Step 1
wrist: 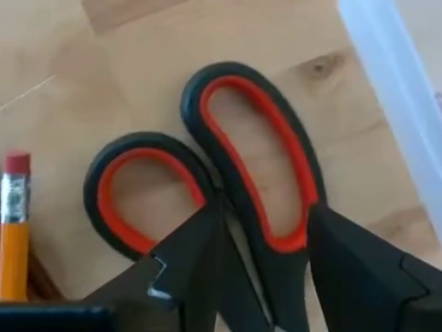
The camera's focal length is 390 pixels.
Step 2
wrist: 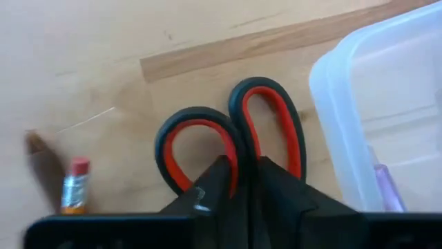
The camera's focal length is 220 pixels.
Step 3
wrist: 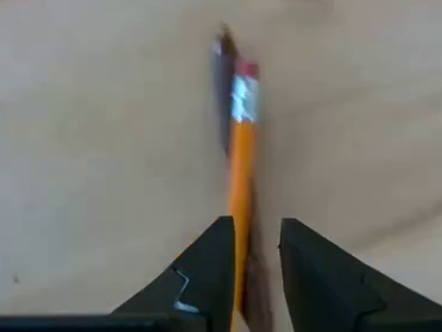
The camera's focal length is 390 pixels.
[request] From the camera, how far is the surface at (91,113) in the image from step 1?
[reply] 13.4 cm.
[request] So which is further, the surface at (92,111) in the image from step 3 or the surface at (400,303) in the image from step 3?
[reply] The surface at (92,111) in the image from step 3.
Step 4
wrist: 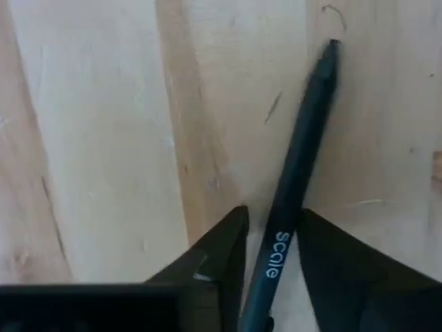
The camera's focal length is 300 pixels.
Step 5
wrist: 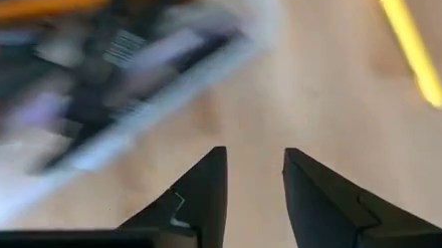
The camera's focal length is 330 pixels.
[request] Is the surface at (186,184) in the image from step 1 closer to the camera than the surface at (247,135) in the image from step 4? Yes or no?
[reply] No.
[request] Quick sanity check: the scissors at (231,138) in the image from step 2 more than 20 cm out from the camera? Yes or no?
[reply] No.
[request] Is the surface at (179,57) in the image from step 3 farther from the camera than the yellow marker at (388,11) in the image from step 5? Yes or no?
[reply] No.
